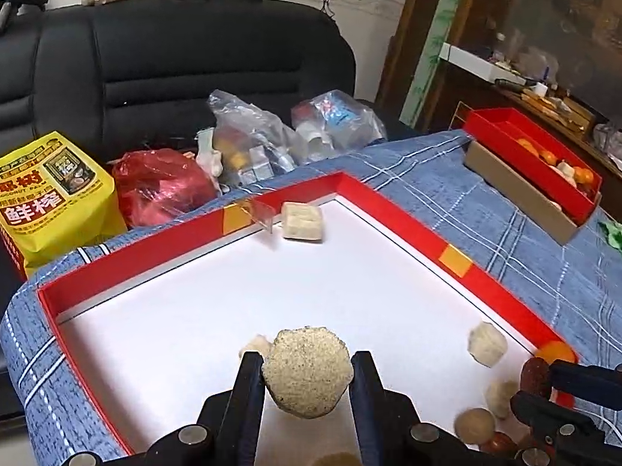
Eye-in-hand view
The red-rimmed tray located at [201, 259] is the target; the vertical direction the speckled beige cake needs to travel in the image is up.
The horizontal direction the speckled beige cake must move in the image to reach the red-rimmed tray located at [201, 259] is left.
the red-rimmed tray located at [201, 259] is the destination; in depth from the camera, the speckled beige cake goes farther
